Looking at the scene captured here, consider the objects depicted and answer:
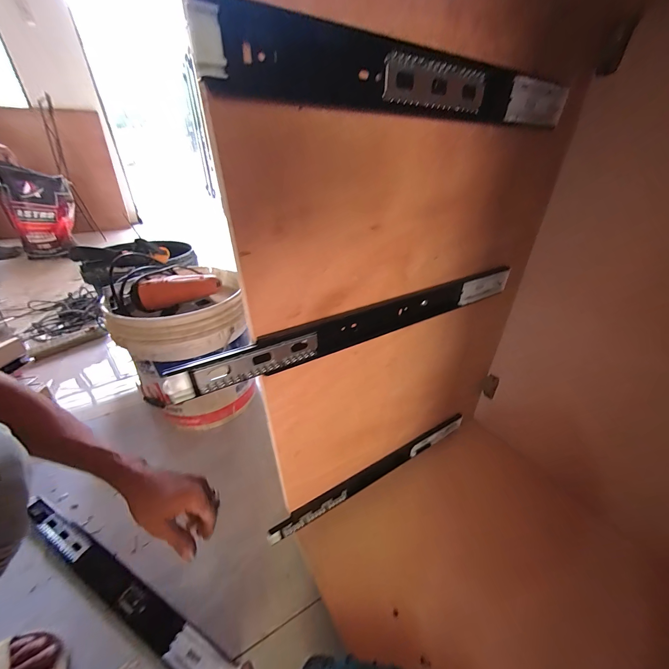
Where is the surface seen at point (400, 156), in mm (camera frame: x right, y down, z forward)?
(60, -161, 260)

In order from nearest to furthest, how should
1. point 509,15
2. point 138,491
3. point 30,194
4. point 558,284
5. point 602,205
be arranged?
point 509,15 < point 138,491 < point 602,205 < point 558,284 < point 30,194

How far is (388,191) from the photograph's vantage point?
0.273 m

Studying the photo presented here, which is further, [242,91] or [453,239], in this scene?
[453,239]

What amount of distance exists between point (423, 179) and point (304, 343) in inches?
8.03

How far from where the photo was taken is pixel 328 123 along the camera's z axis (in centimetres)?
21.6

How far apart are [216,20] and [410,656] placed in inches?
24.96

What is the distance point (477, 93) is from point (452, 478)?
584 millimetres

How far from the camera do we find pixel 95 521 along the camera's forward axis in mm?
532

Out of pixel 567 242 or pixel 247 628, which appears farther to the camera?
pixel 567 242

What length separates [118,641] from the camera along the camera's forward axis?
0.399 meters

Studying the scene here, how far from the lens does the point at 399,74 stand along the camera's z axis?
0.220 m

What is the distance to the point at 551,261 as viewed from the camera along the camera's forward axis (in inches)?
20.87

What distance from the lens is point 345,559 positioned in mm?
478

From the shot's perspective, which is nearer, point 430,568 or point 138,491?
point 138,491

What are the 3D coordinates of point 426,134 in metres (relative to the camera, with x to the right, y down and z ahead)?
(0.083, -0.180, 0.259)

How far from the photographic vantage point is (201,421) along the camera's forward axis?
0.694 metres

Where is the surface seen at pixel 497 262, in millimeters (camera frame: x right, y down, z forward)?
(239, -106, 422)

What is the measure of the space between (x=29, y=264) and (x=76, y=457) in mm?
2314

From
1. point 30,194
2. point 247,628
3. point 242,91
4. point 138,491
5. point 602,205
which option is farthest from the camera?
point 30,194

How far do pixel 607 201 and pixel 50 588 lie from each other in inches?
42.75

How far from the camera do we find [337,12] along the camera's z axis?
7.64 inches

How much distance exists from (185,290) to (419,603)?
2.204 ft
